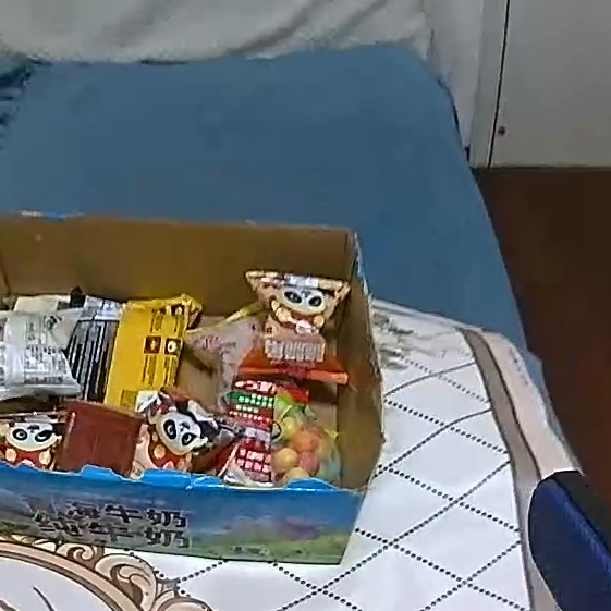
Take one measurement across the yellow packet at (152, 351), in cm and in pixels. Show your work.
True span ≈ 6.0 cm
Opposite edges: (115, 337), (178, 361)
Span in pixels = √((178 - 115)² + (361 - 337)²) = 67 px
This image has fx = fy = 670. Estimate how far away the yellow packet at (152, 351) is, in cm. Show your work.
Depth = focal length · true span / span in pixels = 670 · 6.0 / 67 = 60.0 cm
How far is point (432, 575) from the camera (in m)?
0.45
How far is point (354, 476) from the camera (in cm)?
46.3
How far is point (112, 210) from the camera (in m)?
1.35
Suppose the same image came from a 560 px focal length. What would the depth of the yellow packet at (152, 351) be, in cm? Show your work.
Depth = focal length · true span / span in pixels = 560 · 6.0 / 67 = 50.1 cm
